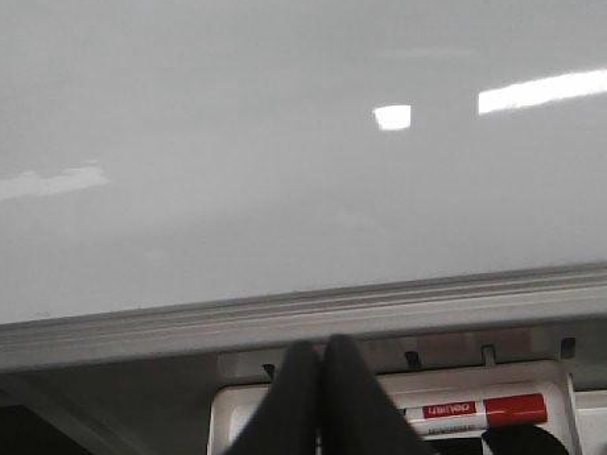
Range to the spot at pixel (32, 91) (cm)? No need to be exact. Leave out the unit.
24
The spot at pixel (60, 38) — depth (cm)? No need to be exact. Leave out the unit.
24
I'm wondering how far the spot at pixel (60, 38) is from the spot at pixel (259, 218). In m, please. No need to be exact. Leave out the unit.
0.10
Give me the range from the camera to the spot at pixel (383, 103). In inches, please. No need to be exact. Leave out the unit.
9
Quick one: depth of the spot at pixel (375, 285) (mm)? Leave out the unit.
227
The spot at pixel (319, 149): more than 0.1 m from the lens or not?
Yes
